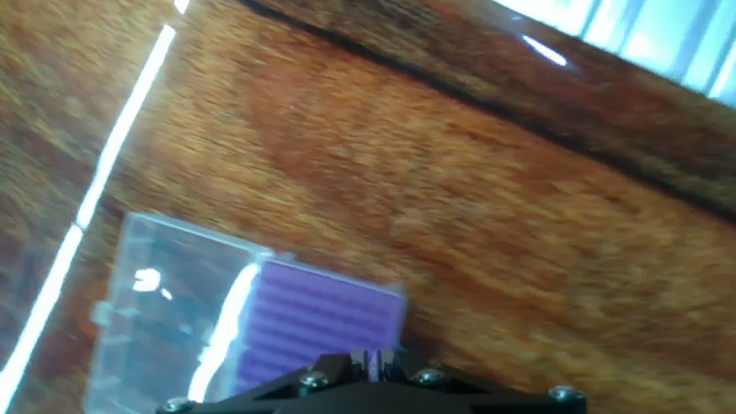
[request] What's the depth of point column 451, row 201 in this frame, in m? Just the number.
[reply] 0.365
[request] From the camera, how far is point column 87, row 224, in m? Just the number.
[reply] 0.389
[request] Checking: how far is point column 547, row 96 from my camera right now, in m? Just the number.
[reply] 0.358
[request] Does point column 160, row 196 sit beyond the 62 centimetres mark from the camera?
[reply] no
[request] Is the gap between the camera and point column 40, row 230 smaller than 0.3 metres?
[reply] no
